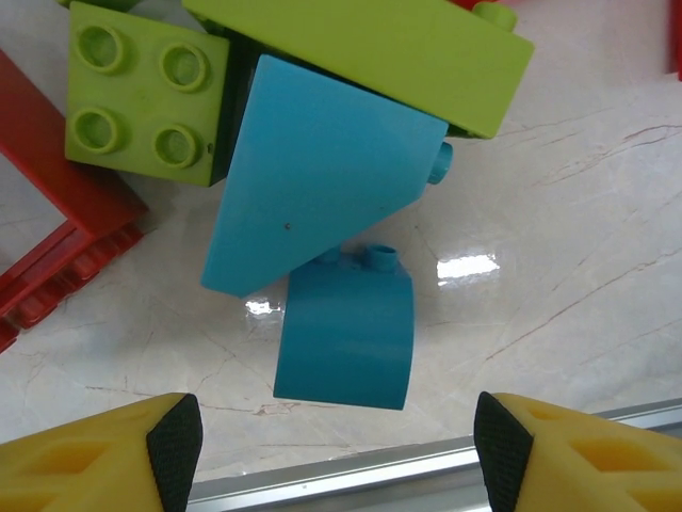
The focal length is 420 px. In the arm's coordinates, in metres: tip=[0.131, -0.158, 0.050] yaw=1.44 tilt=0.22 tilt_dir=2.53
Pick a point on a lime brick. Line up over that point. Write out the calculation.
Lime brick: at (145, 77)
Spot straight below the gripper: (335, 400)
Gap right in the image ≈ -0.038 m
Gap up in the image ≈ 0.072 m
Image right, in the arm's axes = (cos(yaw), sin(yaw)) = (cos(1.44), sin(1.44)) = (0.130, 0.991)
Image up, in the arm's axes = (-sin(yaw), cos(yaw)) = (-0.991, 0.130)
Move = gap right * image right + gap up * image up = -0.038 * (0.130, 0.991) + 0.072 * (-0.991, 0.130) = (-0.076, -0.028) m
Target = tip + move = (0.131, -0.158) + (-0.076, -0.028) = (0.055, -0.186) m
Distance to move = sqrt((-0.076)^2 + (-0.028)^2) = 0.081 m
Lined up before the move (within 0.02 m)? 0.081 >= 0.02, so no
